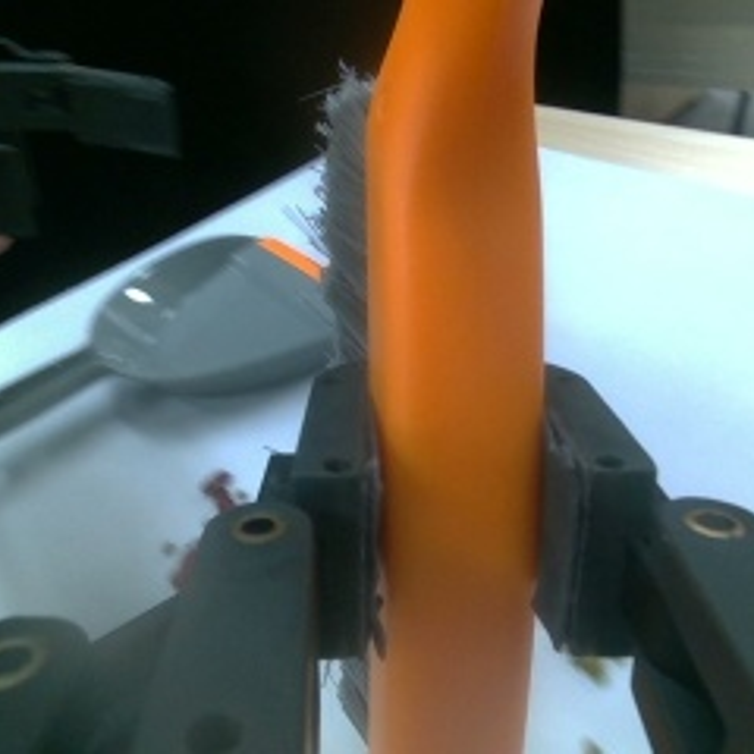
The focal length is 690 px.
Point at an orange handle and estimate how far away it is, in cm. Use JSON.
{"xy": [453, 186], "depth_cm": 7.9}
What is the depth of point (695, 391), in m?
0.288
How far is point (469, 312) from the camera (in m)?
0.081
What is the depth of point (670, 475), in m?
0.258
